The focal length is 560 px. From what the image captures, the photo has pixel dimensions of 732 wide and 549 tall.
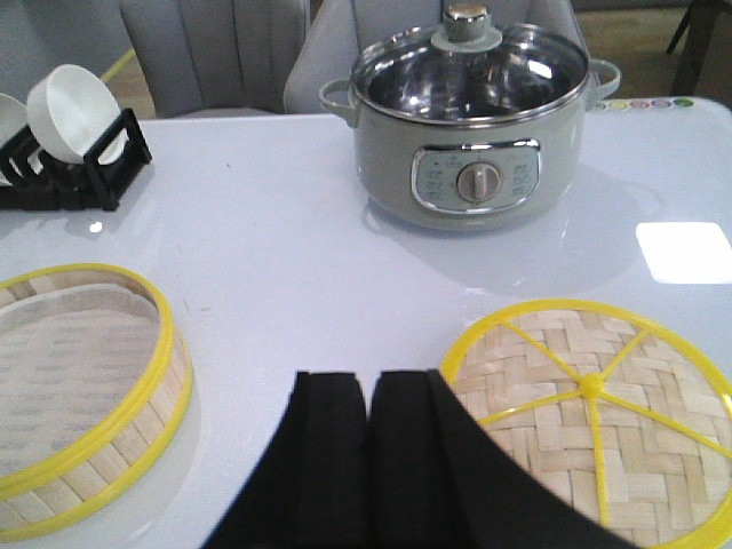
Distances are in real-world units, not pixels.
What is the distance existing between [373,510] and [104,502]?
40.3cm

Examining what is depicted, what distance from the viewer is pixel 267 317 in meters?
0.539

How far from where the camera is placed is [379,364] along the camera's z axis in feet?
1.598

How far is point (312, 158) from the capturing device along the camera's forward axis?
746mm

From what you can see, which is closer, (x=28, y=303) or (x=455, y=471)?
(x=455, y=471)

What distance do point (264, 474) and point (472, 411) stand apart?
0.355 meters

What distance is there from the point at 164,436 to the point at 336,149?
1.463ft

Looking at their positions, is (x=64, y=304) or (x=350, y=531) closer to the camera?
(x=350, y=531)

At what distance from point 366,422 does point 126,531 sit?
375 mm

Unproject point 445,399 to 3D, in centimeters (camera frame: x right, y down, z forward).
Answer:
(1.5, 2.5, 10.4)

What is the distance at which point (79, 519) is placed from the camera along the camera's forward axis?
40.3cm

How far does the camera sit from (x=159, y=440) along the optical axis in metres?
0.432

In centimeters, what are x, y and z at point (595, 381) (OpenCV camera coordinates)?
(16.2, 8.4, 39.6)

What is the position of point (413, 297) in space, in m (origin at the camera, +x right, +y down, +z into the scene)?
(0.049, 0.035, 0.541)

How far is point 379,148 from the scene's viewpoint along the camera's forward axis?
1.840 ft

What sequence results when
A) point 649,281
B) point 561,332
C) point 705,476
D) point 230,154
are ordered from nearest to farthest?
1. point 705,476
2. point 561,332
3. point 649,281
4. point 230,154

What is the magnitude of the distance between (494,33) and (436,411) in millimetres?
539

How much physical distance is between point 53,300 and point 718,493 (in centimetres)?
54.7

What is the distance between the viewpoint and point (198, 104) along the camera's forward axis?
61.22 inches

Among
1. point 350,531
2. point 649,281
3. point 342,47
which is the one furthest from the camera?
point 342,47

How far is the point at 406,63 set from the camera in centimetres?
58.9

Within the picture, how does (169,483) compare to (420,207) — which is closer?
(169,483)

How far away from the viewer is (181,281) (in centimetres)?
58.7
